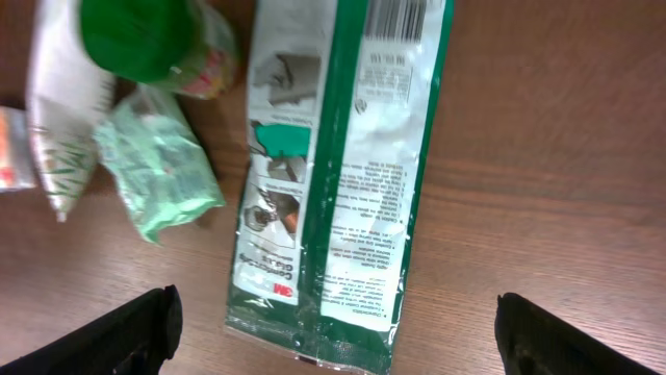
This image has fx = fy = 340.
### whether point column 20, row 327 is farther from the viewer than point column 112, row 115
(yes/no)
Yes.

### What's nearer the camera in this picture, point column 296, row 239 or point column 88, row 201?
point column 296, row 239

### For this image, determine the depth of point column 463, row 120. Use inches. Number only.
8.8

